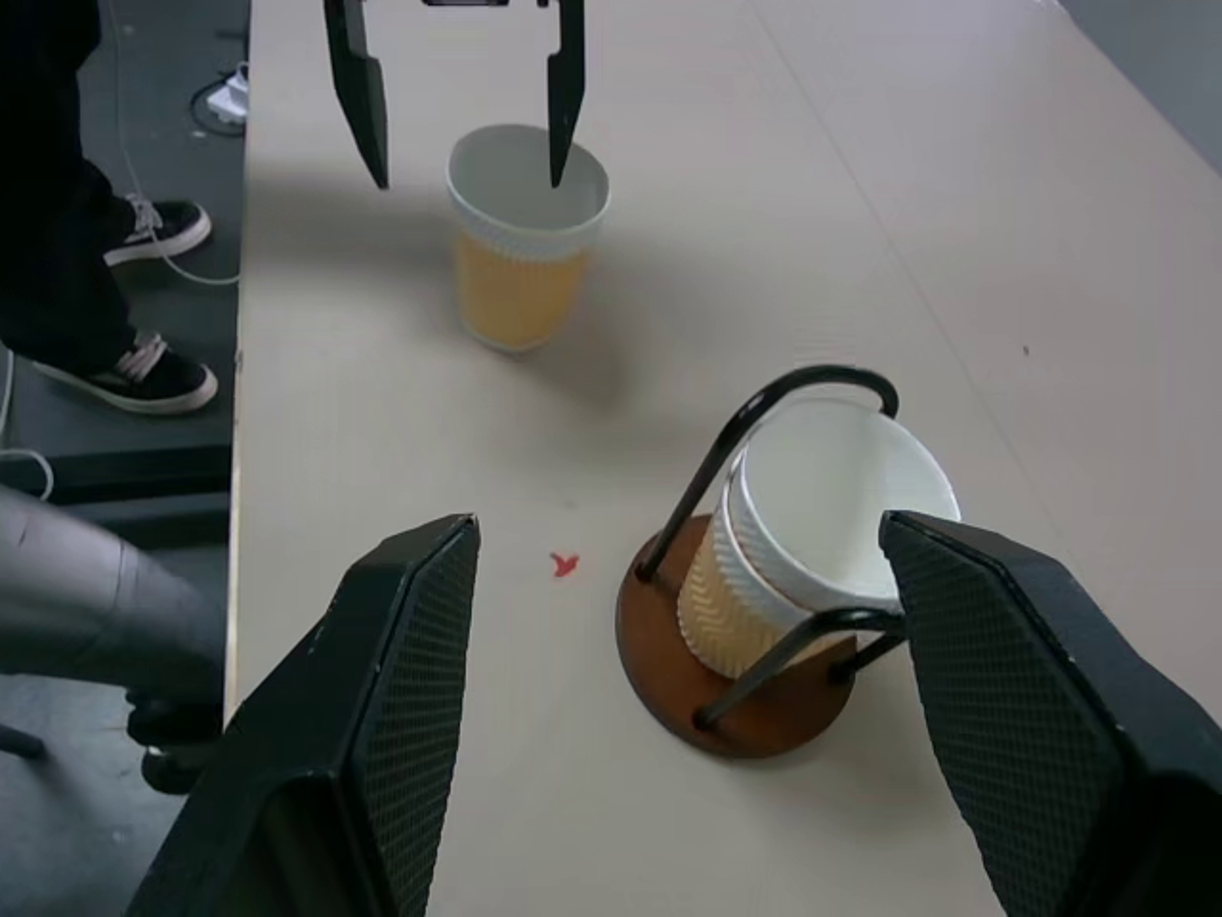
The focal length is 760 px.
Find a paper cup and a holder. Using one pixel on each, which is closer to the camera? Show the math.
Paper cup: pixel (506, 295), depth ≈ 33.9 cm
Holder: pixel (766, 711), depth ≈ 29.4 cm
Compare the depths: 29.4 < 33.9
Closer: holder
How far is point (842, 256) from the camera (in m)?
0.483
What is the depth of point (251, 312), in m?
0.359
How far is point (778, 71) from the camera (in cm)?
59.2
